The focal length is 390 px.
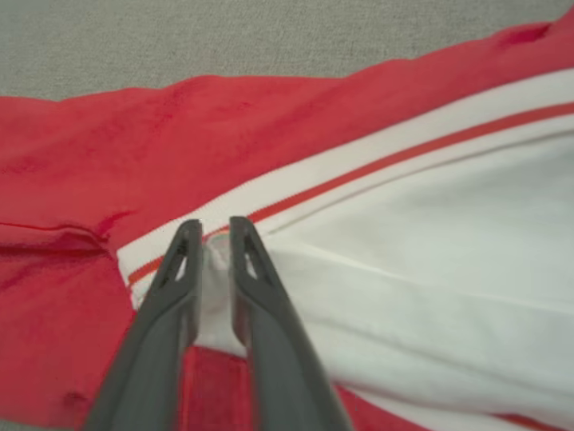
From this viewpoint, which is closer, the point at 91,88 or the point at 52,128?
the point at 52,128

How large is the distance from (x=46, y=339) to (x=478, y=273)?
0.137m

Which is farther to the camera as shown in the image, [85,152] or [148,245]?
[85,152]

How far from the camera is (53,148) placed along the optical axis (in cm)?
15.8

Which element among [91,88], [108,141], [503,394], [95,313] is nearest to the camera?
[503,394]

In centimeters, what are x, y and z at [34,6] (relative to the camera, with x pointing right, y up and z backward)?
(-20.9, 17.7, -28.7)

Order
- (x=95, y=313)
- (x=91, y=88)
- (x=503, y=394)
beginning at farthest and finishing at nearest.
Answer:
(x=91, y=88), (x=95, y=313), (x=503, y=394)

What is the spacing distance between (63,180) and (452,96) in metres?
0.146

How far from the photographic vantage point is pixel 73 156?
15.6cm

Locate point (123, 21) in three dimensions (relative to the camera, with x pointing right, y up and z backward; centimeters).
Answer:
(-10.9, 13.3, -24.6)

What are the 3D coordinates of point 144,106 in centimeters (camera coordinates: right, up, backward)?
(-5.9, 4.6, -15.7)

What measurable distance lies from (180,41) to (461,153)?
171mm

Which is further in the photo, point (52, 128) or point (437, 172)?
point (52, 128)

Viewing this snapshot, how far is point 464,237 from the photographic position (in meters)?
0.124

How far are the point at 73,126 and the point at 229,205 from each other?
9.5 centimetres

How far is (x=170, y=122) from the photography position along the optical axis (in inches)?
6.08

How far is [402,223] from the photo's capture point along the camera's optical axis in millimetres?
122

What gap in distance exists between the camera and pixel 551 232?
12.6 cm

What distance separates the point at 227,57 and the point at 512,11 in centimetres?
13.8

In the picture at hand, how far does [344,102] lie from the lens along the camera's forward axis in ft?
0.465

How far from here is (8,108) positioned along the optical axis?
0.593ft

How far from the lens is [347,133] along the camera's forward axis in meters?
0.131

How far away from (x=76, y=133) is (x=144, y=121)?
0.034 metres
